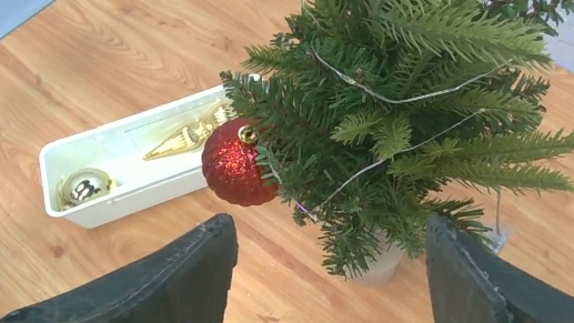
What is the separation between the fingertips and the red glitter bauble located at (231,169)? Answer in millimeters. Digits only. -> 151
